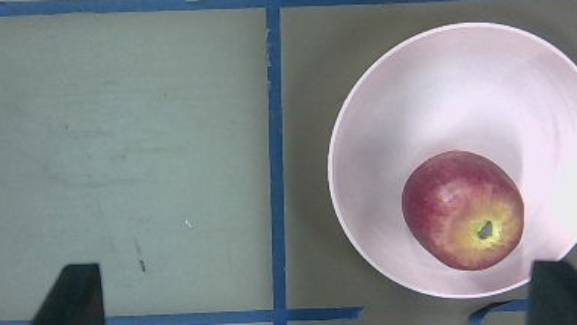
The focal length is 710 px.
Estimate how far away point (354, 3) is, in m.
0.499
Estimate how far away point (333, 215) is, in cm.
52.5
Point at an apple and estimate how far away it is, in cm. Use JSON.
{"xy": [462, 212], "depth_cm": 45.0}
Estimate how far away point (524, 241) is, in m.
0.518
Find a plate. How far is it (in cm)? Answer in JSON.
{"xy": [478, 82], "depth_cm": 50.4}
